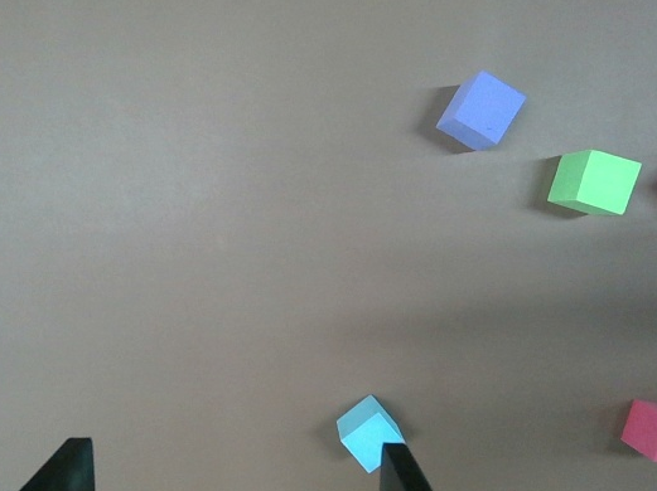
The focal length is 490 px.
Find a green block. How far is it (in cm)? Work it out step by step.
Position in the image: (594, 181)
Edge pixels: (585, 211), (603, 152)
Apparent size = sqrt((603 - 585)^2 + (211 - 152)^2) = 62 px
Real size: about 6.8 cm
Distance = focal length * real size / apparent size = 490 * 6.8 / 62 = 53.7 cm
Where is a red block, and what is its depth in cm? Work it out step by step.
Position in the image: (647, 422)
Edge pixels: (645, 400), (645, 455)
Apparent size = 455 - 400 = 55 px
Real size: about 6.9 cm
Distance = focal length * real size / apparent size = 490 * 6.9 / 55 = 61.5 cm
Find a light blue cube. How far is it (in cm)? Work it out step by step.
Position in the image: (367, 427)
Edge pixels: (350, 450), (389, 416)
Apparent size = sqrt((389 - 350)^2 + (450 - 416)^2) = 52 px
Real size: about 6.6 cm
Distance = focal length * real size / apparent size = 490 * 6.6 / 52 = 62.2 cm
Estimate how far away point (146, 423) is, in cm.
68.3
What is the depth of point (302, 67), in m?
0.603
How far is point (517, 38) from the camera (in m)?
0.591
